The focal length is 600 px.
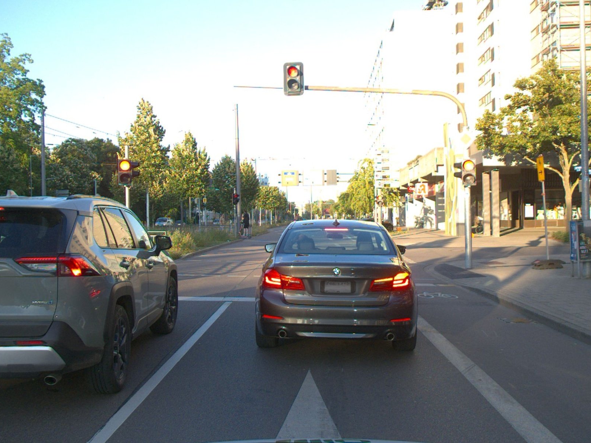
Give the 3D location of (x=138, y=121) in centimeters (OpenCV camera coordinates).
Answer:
(-738, -450, 2799)

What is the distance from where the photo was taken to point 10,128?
241 ft

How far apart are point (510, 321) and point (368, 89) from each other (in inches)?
410

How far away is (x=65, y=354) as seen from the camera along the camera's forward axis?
4.28 metres

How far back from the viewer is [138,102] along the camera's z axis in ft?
90.5

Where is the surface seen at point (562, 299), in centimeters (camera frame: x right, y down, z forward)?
(453, 127, 1016)

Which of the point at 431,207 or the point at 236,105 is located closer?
the point at 236,105

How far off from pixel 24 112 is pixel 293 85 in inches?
2334

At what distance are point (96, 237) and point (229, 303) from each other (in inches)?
221

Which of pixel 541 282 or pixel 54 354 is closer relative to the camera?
pixel 54 354

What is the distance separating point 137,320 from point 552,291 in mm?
8358

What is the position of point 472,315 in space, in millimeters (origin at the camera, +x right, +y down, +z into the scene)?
(2820, 1434, 9544)

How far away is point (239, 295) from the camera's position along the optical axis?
38.2 feet

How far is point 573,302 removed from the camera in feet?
32.3

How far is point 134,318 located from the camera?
5596 mm

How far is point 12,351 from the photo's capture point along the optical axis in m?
4.17

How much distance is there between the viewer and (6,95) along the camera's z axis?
6414cm

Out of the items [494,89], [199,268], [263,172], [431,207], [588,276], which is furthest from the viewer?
[263,172]

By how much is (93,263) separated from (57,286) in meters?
0.41

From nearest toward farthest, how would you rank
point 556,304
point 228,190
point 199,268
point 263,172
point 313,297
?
point 313,297 → point 556,304 → point 199,268 → point 228,190 → point 263,172

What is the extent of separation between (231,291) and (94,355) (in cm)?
779

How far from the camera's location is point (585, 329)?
778 centimetres

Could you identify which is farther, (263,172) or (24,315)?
(263,172)
